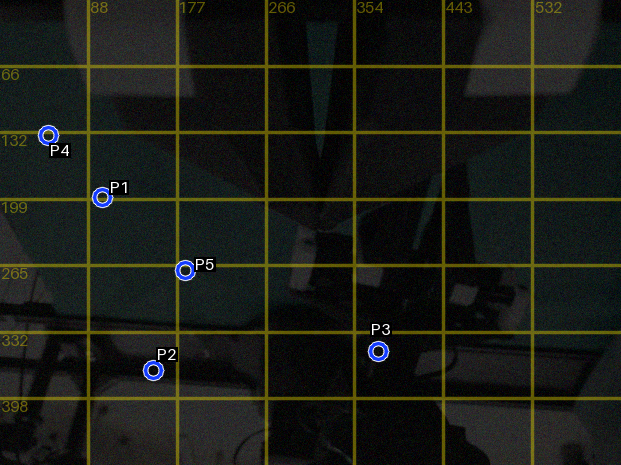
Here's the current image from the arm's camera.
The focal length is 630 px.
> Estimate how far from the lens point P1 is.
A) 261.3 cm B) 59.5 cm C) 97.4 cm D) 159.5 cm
B) 59.5 cm
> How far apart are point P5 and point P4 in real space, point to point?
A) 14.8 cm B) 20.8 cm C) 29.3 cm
B) 20.8 cm
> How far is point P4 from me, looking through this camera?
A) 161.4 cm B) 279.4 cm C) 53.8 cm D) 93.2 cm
C) 53.8 cm
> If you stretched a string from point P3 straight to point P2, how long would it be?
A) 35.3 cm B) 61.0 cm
B) 61.0 cm
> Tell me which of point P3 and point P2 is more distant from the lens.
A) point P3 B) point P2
B) point P2
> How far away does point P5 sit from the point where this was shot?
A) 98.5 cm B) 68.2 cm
B) 68.2 cm
